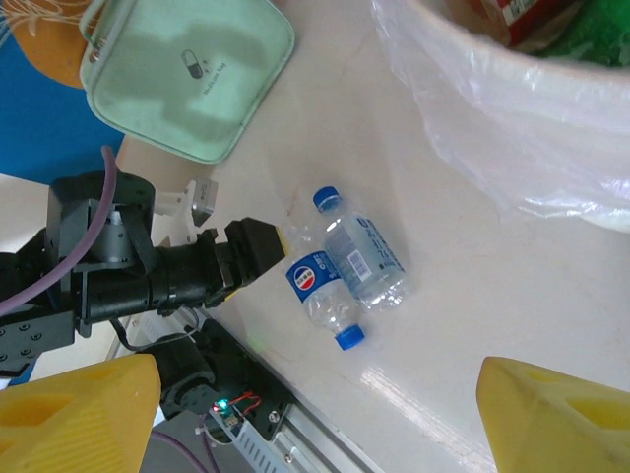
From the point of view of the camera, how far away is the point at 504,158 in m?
0.153

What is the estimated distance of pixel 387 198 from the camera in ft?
1.528

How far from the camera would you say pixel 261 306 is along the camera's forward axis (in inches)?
21.73

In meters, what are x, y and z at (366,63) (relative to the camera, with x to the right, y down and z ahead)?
(0.072, -0.232, 0.518)

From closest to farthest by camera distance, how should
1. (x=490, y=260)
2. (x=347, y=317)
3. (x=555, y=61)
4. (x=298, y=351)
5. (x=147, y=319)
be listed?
(x=555, y=61) < (x=490, y=260) < (x=347, y=317) < (x=298, y=351) < (x=147, y=319)

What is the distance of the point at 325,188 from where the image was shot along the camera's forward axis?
18.75 inches

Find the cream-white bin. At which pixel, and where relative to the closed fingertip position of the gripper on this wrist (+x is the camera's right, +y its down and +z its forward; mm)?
[512,128], offset (71, -73, 45)

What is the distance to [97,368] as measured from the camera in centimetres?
8.3

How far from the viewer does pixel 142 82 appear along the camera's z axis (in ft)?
1.655

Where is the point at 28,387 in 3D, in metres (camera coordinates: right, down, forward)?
(-0.054, 0.029, 0.073)

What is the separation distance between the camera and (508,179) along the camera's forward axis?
0.531 feet

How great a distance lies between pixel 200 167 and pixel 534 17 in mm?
591

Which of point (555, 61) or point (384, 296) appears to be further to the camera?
point (384, 296)

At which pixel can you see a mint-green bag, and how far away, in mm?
(187,69), 526 mm

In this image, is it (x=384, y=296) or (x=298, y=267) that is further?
(x=298, y=267)

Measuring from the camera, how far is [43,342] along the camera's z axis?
0.917 ft

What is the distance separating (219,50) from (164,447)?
1.994 ft

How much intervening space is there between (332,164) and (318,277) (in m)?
0.167

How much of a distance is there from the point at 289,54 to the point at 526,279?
461 mm
